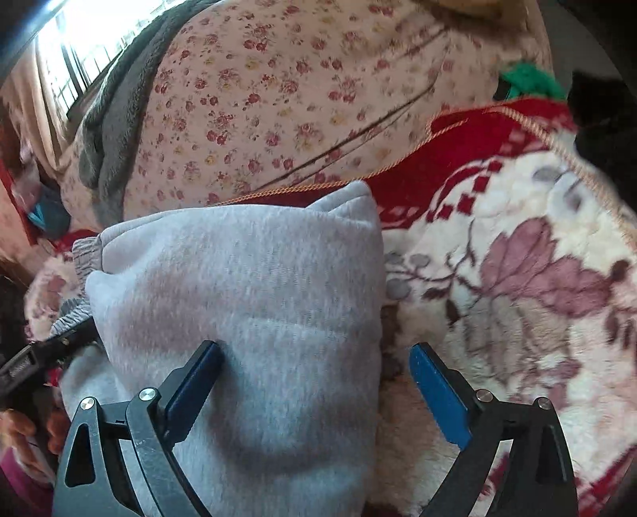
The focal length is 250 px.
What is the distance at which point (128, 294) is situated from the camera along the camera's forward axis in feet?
0.36

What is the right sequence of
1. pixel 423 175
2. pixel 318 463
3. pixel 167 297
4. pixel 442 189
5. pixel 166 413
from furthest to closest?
pixel 423 175 > pixel 442 189 > pixel 167 297 > pixel 318 463 > pixel 166 413

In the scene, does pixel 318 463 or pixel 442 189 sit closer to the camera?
pixel 318 463

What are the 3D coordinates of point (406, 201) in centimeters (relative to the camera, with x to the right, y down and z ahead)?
(13.3, -10.5, 32.6)

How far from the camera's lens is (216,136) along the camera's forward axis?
40.5cm

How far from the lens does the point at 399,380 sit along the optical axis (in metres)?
0.17

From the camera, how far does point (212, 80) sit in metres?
0.35

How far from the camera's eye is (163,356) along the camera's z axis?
0.10 meters

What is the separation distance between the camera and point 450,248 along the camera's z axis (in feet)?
0.80

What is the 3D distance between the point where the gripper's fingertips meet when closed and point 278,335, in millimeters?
30

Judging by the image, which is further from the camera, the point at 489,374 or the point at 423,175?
the point at 423,175

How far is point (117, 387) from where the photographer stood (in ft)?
0.31

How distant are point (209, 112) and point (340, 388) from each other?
1.739ft

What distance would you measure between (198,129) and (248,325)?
1.609 ft

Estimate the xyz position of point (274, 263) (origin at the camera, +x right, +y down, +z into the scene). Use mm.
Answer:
(-20, -5, 118)

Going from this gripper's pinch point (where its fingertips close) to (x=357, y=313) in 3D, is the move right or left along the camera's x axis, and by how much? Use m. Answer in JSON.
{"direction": "right", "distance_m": 0.020}

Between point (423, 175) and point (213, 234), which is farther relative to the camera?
point (423, 175)

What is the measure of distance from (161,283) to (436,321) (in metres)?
0.21

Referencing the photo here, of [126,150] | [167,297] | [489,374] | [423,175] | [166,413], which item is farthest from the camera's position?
[126,150]

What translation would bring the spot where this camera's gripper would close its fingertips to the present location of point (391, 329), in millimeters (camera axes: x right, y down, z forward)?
(65, 10, 71)

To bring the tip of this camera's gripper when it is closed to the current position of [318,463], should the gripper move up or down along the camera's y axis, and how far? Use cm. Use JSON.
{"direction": "down", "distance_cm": 5.0}

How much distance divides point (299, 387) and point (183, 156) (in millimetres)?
529

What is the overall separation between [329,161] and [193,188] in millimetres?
289

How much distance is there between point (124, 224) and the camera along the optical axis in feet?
0.51

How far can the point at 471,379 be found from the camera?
0.15 m

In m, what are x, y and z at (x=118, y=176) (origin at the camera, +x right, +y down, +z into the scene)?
(-0.522, -0.260, 0.454)
